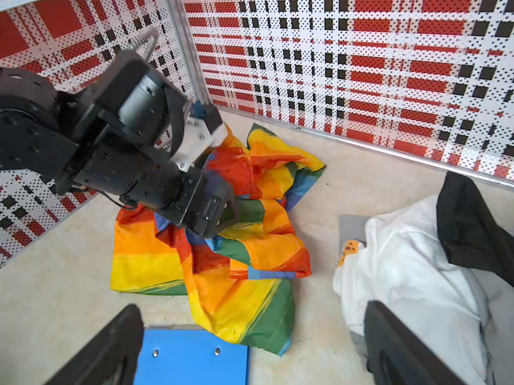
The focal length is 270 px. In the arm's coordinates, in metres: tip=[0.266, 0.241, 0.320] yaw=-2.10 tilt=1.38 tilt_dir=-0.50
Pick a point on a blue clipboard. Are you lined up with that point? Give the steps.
Blue clipboard: pixel (192, 373)
Where the gripper would land, going straight down: below the picture
Gap right in the picture ≈ -0.126 m
Gap up in the picture ≈ 0.079 m
Picture right, in the arm's axes = (cos(yaw), sin(yaw)) = (cos(-2.10), sin(-2.10)) = (-0.505, -0.863)
Picture up, in the arm's axes = (-sin(yaw), cos(yaw)) = (0.863, -0.505)
Move = gap right × picture right + gap up × picture up = -0.126 × (-0.505, -0.863) + 0.079 × (0.863, -0.505) = (0.132, 0.069) m
New position = tip + move = (0.266, 0.241) + (0.132, 0.069) = (0.398, 0.310) m
Length of the move = √(0.132² + 0.069²) = 0.149 m
Lined up (within 0.02 m)? 0.149 ≥ 0.02, so no
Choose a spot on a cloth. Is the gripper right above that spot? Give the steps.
Cloth: pixel (165, 261)
Where the gripper would land, going straight down: below the picture
Gap right in the picture ≈ -0.199 m
Gap up in the picture ≈ 0.233 m
Picture right, in the arm's axes = (cos(yaw), sin(yaw)) = (cos(-2.10), sin(-2.10)) = (-0.505, -0.863)
Picture up, in the arm's axes = (-sin(yaw), cos(yaw)) = (0.863, -0.505)
Move = gap right × picture right + gap up × picture up = -0.199 × (-0.505, -0.863) + 0.233 × (0.863, -0.505) = (0.302, 0.054) m
New position = tip + move = (0.266, 0.241) + (0.302, 0.054) = (0.568, 0.295) m
Length of the move = √(0.302² + 0.054²) = 0.307 m
Lined up (within 0.02 m)? 0.307 ≥ 0.02, so no
